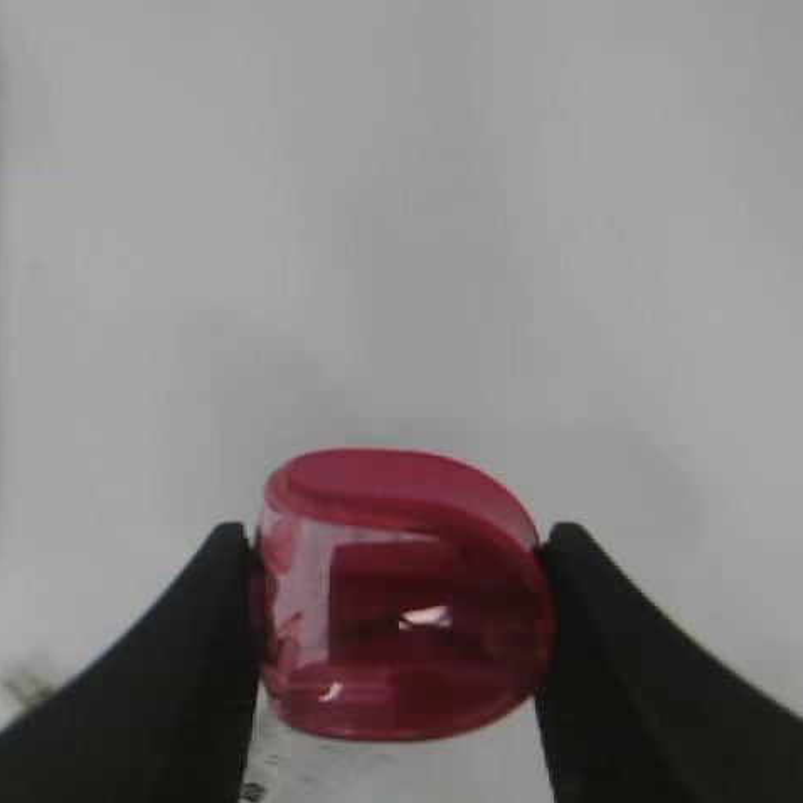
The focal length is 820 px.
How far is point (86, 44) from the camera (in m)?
0.192
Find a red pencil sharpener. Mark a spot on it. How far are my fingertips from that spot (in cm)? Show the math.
Where the fingertips would meet: at (394, 545), depth ~ 12.1 cm
Red pencil sharpener: at (404, 605), depth ~ 10.4 cm
Forward = object depth - fingertip depth = 10.4 - 12.1 = -1.7 cm
Right of the fingertips ~ 0.1 cm
Down from the fingertips ~ 0.4 cm
Straight-line distance = sqrt(forward**2 + right**2 + down**2) = sqrt((-1.7)**2 + 0.1**2 + 0.4**2) = 1.7 cm
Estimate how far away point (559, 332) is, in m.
0.205
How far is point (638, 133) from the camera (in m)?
0.196
